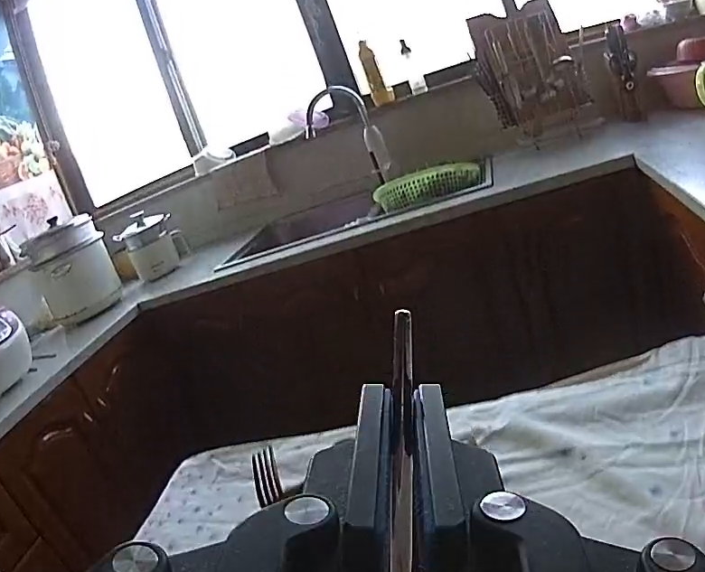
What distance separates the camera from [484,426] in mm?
562

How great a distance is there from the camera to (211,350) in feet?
5.228

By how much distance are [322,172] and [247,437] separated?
2.969ft

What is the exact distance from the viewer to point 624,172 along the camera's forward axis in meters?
1.139

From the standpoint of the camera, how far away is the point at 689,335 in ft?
3.325

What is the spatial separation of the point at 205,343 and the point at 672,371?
132.8 centimetres

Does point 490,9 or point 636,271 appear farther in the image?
point 490,9

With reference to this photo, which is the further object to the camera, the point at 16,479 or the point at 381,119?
the point at 381,119

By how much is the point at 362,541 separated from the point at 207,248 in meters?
1.938

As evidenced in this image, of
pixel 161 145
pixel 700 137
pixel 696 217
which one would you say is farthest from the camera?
pixel 161 145

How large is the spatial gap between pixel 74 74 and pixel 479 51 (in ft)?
5.840

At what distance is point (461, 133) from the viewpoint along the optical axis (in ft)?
5.545

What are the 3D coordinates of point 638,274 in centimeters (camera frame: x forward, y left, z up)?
(121.8, -68.5, 2.2)

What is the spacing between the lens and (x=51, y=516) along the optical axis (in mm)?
1092

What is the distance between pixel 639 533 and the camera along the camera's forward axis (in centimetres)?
36.0

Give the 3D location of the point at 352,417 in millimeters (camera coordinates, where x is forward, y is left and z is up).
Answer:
(1567, 4, -377)

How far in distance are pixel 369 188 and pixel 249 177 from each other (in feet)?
1.457

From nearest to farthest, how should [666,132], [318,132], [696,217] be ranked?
1. [696,217]
2. [666,132]
3. [318,132]

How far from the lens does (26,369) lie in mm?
1263

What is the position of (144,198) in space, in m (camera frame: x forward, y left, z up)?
(2.151, 0.855, 0.347)

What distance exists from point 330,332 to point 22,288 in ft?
3.865

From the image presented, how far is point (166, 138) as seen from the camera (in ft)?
7.149

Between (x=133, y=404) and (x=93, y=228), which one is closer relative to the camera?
(x=133, y=404)
